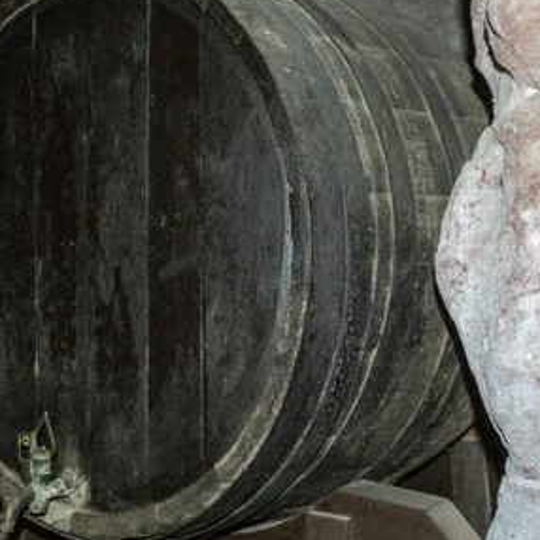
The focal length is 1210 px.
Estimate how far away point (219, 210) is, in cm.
145.0
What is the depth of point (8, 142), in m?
1.677
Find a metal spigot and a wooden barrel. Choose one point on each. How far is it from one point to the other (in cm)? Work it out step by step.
Metal spigot: pixel (36, 476), depth ≈ 161.7 cm
Wooden barrel: pixel (184, 240), depth ≈ 148.7 cm
Difference in the image plane ≈ 37.5 cm
Depth difference = 161.7 - 148.7 = 13.0 cm
Distance = sqrt(difference in the image plane^2 + depth difference^2) = sqrt(37.5^2 + 13.0^2) = 39.7 cm
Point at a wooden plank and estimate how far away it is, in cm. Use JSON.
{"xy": [116, 244], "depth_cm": 154.9}
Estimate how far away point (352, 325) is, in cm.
140.7
